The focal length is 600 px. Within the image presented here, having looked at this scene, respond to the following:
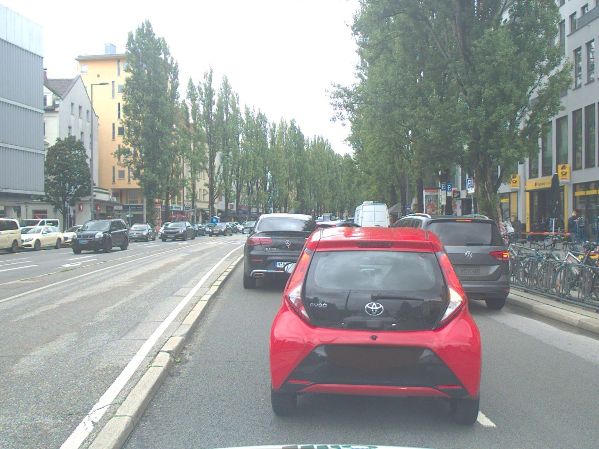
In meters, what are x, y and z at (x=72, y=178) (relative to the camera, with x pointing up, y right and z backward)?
(4.99, -25.75, -68.48)

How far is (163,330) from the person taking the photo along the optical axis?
772cm

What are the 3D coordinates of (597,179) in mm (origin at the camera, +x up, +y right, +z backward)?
(2477, 17168, -34854)

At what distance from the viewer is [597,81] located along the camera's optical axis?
1369 inches

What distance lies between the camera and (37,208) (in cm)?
7414

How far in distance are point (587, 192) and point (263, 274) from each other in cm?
2993

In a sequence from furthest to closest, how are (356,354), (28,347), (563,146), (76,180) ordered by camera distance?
(76,180) > (563,146) > (28,347) > (356,354)

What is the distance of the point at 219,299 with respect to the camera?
1144cm

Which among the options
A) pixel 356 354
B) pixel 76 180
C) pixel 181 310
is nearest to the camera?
pixel 356 354

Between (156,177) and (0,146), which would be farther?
(156,177)

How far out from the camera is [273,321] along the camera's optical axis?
9091mm

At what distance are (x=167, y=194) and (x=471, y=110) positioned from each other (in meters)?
56.7

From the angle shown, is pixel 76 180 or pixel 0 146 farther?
pixel 76 180

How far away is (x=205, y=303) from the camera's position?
10.3 meters

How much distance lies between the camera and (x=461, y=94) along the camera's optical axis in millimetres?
31221

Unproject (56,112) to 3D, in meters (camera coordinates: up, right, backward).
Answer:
(13.12, -29.74, -73.78)

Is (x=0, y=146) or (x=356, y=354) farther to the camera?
(x=0, y=146)

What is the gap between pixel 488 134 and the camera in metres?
27.5

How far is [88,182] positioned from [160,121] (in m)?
14.2

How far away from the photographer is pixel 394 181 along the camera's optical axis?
53212 mm

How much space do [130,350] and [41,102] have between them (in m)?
61.2

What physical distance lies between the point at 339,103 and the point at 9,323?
83.9ft

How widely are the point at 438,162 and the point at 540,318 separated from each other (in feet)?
76.9
